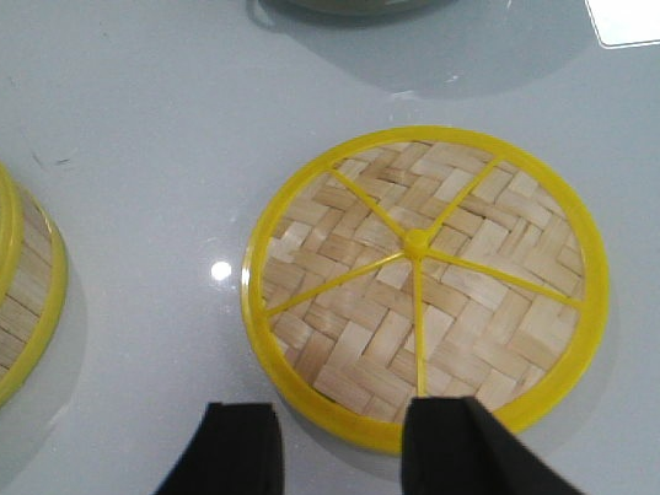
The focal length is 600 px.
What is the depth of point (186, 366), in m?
0.376
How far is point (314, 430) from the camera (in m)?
0.349
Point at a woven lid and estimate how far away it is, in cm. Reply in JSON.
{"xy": [424, 263], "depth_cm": 34.6}
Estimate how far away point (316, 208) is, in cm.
38.6
